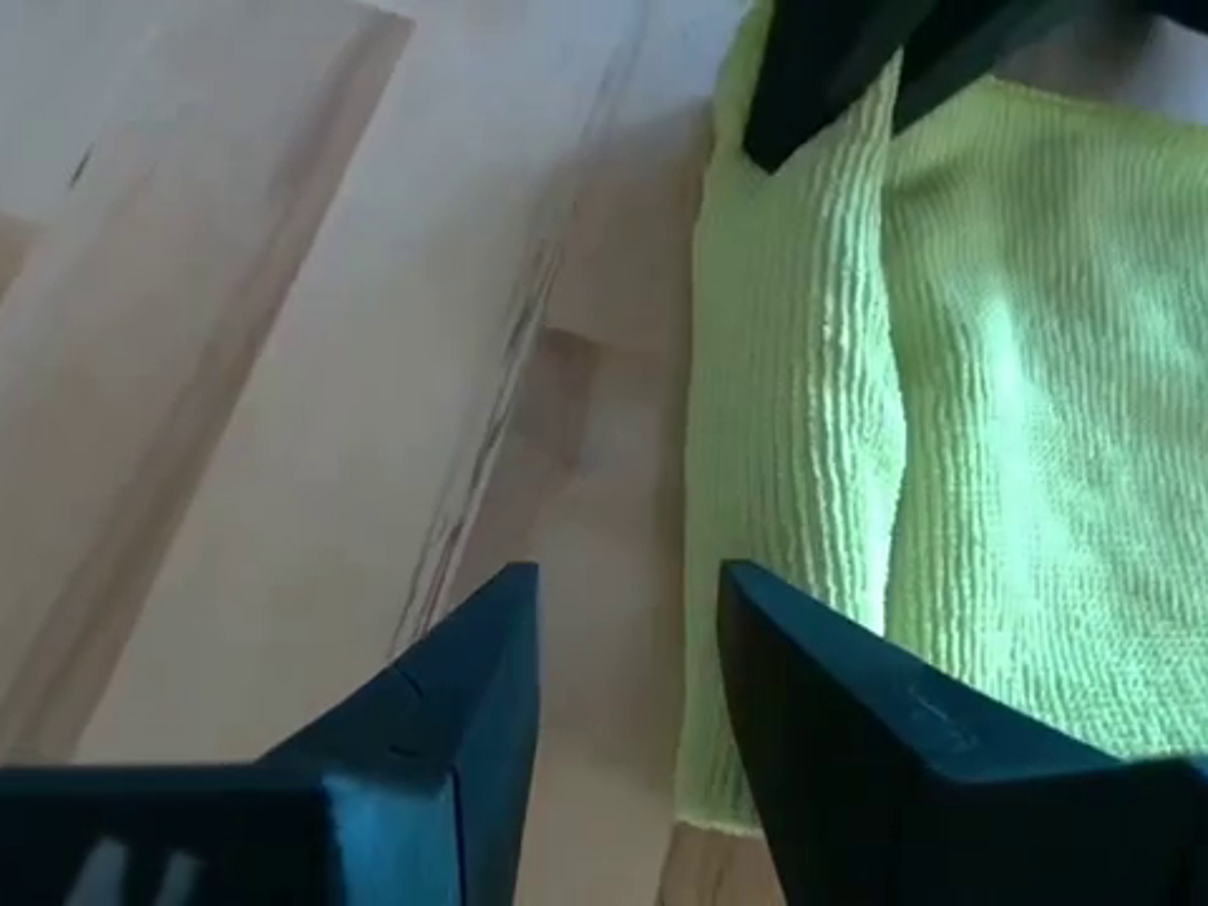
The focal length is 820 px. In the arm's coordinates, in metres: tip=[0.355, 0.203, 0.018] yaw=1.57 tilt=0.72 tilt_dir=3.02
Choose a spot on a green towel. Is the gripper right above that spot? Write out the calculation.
Green towel: pixel (1017, 436)
Where the gripper would land: (613, 621)
Offset right in the image ≈ 0.075 m
Offset up in the image ≈ 0.034 m
Image right, in the arm's axes = (cos(yaw), sin(yaw)) = (cos(1.57), sin(1.57)) = (0.001, 1.000)
Image up, in the arm's axes = (-sin(yaw), cos(yaw)) = (-1.000, 0.001)
Move = offset right × image right + offset up × image up = 0.075 × (0.001, 1.000) + 0.034 × (-1.000, 0.001) = (-0.034, 0.075) m
Target = tip + move = (0.355, 0.203) + (-0.034, 0.075) = (0.321, 0.278) m
Length of the move = √((-0.034)² + 0.075²) = 0.082 m
Lined up (within 0.02 m)? 0.082 ≥ 0.02, so no
